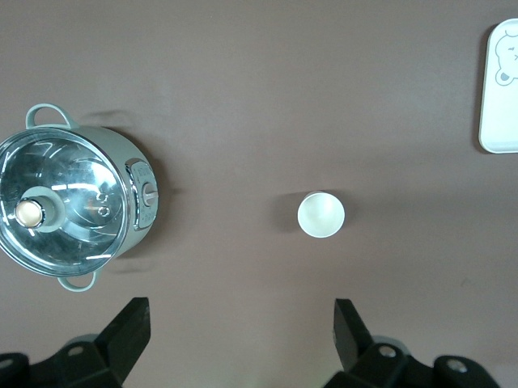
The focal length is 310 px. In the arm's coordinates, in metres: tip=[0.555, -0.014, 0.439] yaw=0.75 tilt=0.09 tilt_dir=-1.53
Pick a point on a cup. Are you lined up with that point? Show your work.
Cup: pixel (320, 214)
Where the gripper would land: (269, 194)
Offset right in the image ≈ 0.090 m
Offset up in the image ≈ -0.027 m
Image right, in the arm's axes = (cos(yaw), sin(yaw)) = (cos(0.75), sin(0.75)) = (0.732, 0.682)
Image up, in the arm's axes = (-sin(yaw), cos(yaw)) = (-0.682, 0.732)
Move = offset right · image right + offset up · image up = 0.090 · (0.732, 0.682) + (-0.027) · (-0.682, 0.732) = (0.084, 0.042) m
New position = tip + move = (0.555, -0.014) + (0.084, 0.042) = (0.639, 0.028) m
Length of the move = √(0.084² + 0.042²) = 0.094 m
Lined up (within 0.02 m)? 0.094 ≥ 0.02, so no
